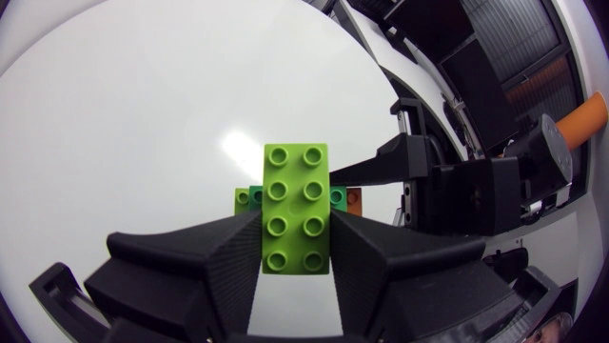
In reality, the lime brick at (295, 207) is 3.0 cm wide.
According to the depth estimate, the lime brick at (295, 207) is 9.5 cm from the camera.
